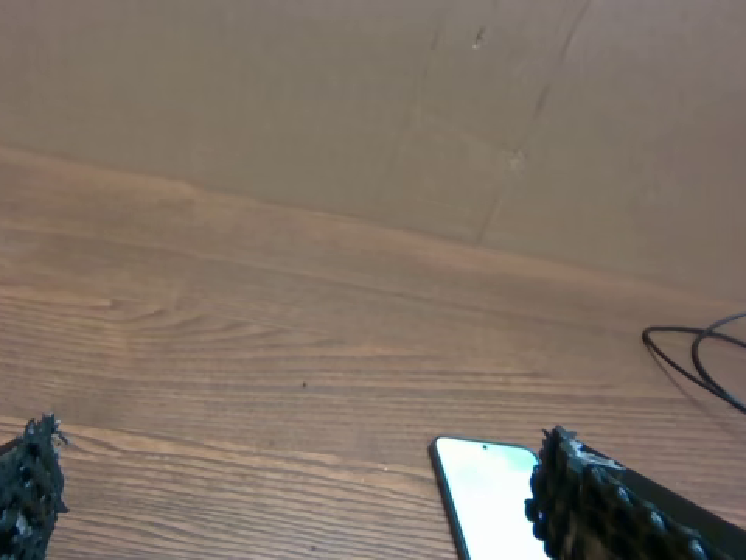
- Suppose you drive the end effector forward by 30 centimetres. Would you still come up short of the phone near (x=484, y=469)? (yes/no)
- no
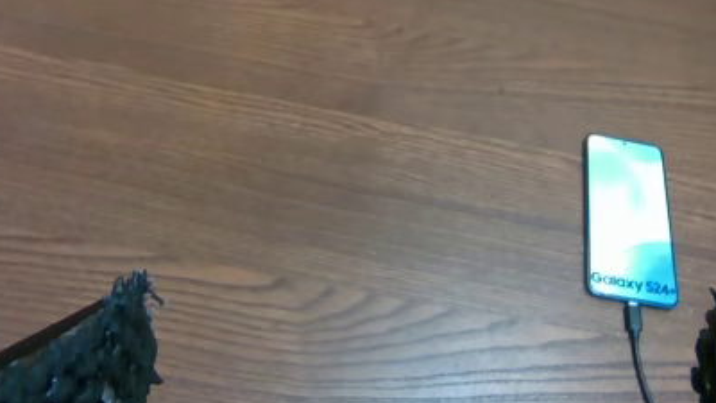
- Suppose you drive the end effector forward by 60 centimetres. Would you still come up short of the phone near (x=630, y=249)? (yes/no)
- no
